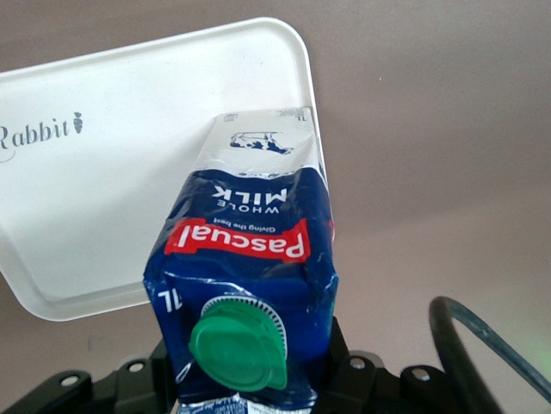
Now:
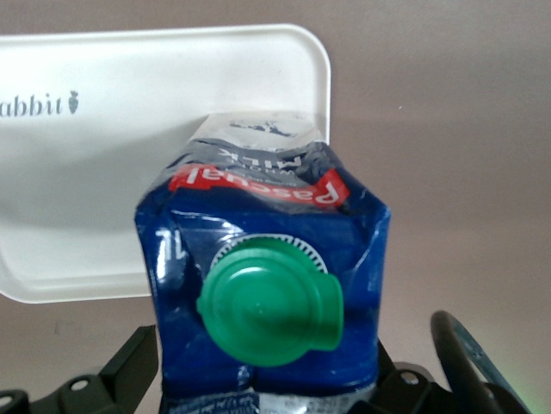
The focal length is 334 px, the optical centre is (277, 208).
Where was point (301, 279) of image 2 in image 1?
moved
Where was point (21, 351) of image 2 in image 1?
[60, 371]
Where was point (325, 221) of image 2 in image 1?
moved
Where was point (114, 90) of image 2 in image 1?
[113, 105]
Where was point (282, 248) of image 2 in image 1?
moved
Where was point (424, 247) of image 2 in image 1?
[430, 213]
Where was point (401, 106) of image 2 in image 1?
[382, 78]
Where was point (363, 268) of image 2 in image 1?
moved
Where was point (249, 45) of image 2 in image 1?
[230, 43]
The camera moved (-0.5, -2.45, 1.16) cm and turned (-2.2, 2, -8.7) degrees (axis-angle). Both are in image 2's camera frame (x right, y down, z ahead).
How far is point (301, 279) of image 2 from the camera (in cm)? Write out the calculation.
Match in image 1: it moved, so can't triangulate
Estimated depth ~ 8.1 cm
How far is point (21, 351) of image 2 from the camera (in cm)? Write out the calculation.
Match in image 1: (60, 371)
Lens distortion: small
With the camera's turn undone = (60, 371) rotated by (2.2, -2, 8.7) degrees = (25, 324)
Disparity in y = 324 - 351 = -27 px
Pixels from centre = 324 - 208 = 116 px
Depth = (focal length * move down - pixels from centre * move ahead) / disparity = (334 * (-2.45) - 116 * 1.16) / (-27) = (-818.3 - 134.56) / (-27) = -952.86 / (-27) = 35.3 cm
